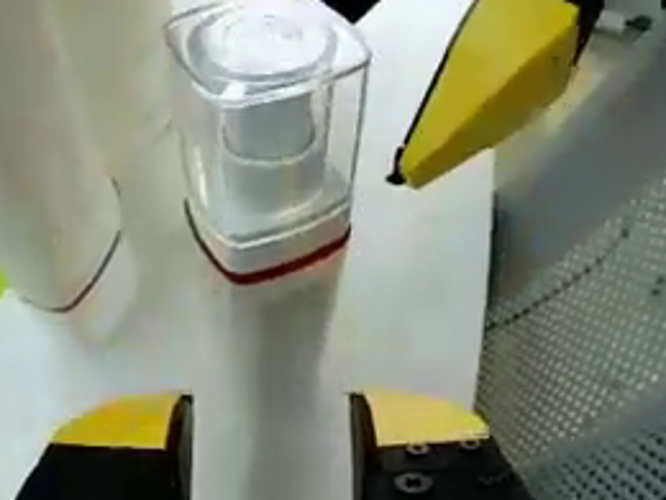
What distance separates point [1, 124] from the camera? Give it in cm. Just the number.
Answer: 9.2
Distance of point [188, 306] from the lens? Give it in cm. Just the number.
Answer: 18.4
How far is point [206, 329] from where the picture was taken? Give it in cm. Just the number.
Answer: 18.0
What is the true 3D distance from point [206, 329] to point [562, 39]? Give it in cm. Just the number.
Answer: 14.0
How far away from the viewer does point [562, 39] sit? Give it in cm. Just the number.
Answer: 9.5
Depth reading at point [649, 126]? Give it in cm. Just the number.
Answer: 17.3
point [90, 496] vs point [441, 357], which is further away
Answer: point [441, 357]
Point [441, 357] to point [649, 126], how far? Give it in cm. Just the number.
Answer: 11.2
